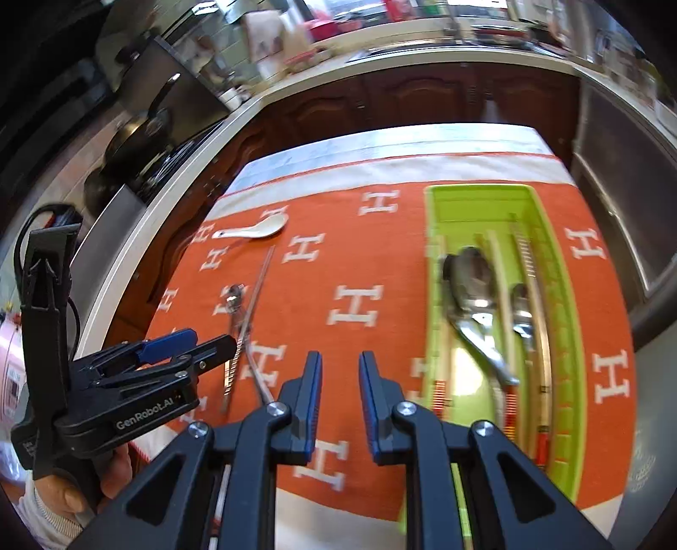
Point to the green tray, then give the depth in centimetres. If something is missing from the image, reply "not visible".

x=558, y=305, 15.3 cm

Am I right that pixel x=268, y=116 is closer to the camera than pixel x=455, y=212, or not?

no

